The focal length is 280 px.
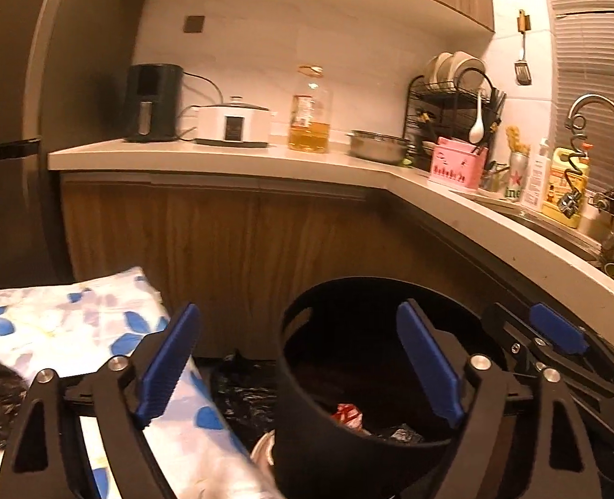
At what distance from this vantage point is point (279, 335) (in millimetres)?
220

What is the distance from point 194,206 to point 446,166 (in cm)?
69.9

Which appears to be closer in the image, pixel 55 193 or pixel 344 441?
pixel 344 441

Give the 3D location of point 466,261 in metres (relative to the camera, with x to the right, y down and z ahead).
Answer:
(0.293, 0.025, 0.462)

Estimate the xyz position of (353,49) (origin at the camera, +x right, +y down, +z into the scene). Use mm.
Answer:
(221, -913, 1056)

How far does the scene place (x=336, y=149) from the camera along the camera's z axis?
1228mm

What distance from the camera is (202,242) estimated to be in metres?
0.732

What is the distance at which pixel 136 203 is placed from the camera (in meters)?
0.652

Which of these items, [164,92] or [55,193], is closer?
[55,193]

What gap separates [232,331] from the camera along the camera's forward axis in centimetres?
87.8

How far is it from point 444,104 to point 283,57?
30.09 inches

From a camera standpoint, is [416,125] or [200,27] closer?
[200,27]

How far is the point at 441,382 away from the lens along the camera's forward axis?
7.5 centimetres

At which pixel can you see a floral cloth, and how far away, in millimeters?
(71,327), 242 millimeters

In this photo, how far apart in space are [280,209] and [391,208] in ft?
1.000

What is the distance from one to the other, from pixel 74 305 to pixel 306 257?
2.023 feet

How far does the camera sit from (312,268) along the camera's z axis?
0.827 metres

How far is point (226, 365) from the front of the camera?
0.776 metres
